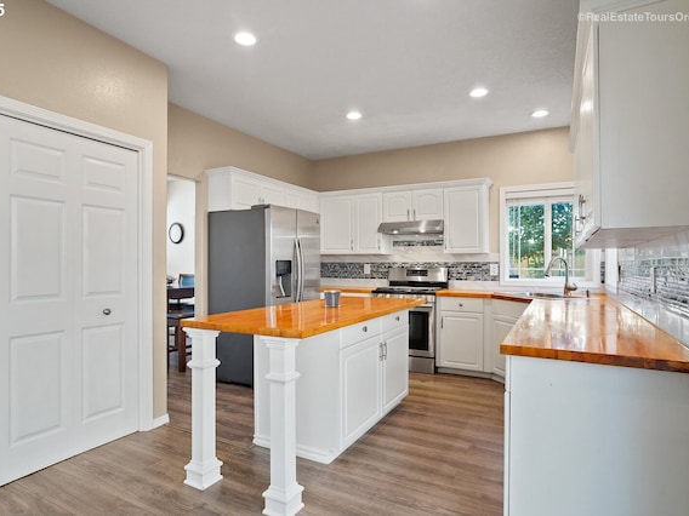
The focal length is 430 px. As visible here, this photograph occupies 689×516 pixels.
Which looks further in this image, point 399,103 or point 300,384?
point 399,103

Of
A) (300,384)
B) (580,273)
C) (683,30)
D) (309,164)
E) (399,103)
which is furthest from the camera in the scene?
(309,164)

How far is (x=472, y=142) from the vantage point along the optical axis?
16.6 ft

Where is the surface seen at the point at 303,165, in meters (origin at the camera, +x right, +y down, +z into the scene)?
(-0.57, -1.30, 5.93)

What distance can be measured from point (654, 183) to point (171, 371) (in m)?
4.59

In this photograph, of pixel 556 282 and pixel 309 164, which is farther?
pixel 309 164

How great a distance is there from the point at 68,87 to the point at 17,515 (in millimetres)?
2276

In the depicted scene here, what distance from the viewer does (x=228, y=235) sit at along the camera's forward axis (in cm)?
419

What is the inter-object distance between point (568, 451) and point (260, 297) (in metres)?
2.95

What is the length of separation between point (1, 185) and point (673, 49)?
3030 millimetres

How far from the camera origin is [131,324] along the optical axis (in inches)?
113

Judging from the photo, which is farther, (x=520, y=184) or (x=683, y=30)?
(x=520, y=184)

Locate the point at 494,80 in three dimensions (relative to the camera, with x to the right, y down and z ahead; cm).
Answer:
(120, -143, 344)

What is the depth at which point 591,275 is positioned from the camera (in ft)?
14.9

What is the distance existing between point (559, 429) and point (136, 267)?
2647 millimetres

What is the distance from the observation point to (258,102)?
12.7 feet

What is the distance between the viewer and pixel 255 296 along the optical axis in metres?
4.02

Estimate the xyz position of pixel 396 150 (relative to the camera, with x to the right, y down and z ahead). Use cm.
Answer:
(67, -140, 554)

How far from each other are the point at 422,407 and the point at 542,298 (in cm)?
145

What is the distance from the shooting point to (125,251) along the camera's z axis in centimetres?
283

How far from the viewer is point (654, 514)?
1446 millimetres

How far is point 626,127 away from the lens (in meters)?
1.51

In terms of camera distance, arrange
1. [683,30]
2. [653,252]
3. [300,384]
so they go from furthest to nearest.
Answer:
[300,384] → [653,252] → [683,30]
